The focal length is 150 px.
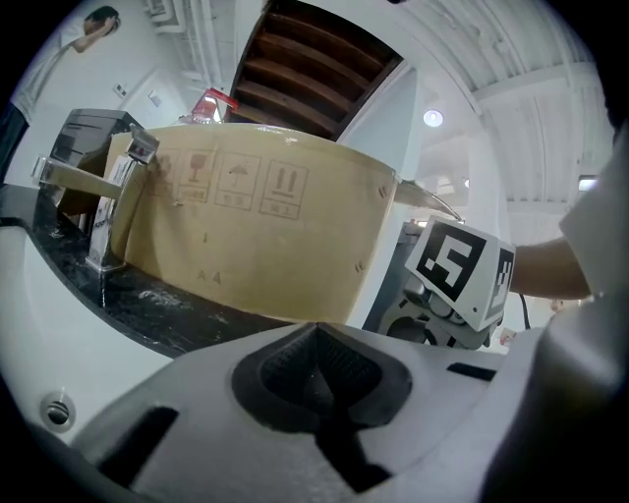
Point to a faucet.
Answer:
[104,233]

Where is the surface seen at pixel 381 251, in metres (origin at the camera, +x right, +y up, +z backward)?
(0.264, -0.004, -0.558)

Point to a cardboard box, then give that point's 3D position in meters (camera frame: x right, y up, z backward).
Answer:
[264,232], at (-0.066, 0.023, -0.187)

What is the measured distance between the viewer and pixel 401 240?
736mm

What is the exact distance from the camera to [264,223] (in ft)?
0.606

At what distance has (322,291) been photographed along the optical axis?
23.4 centimetres

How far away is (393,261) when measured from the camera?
2.439 ft

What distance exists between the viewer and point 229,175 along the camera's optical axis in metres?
0.160

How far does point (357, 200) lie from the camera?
0.201 meters

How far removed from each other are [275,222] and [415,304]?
19.4cm

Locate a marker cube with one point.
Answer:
[456, 270]

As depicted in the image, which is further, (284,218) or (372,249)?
(372,249)

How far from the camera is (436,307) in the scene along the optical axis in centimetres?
11.2

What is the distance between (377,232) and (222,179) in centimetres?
23.4

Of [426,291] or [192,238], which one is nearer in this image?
[426,291]

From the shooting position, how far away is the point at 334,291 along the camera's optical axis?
0.786 feet

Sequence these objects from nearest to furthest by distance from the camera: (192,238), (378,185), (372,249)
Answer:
1. (192,238)
2. (378,185)
3. (372,249)

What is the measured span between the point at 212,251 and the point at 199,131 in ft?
0.557

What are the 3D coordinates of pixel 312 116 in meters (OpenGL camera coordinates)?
(-0.033, 1.434, -1.269)

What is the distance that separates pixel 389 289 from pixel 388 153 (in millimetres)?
738

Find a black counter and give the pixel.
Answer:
[168, 307]
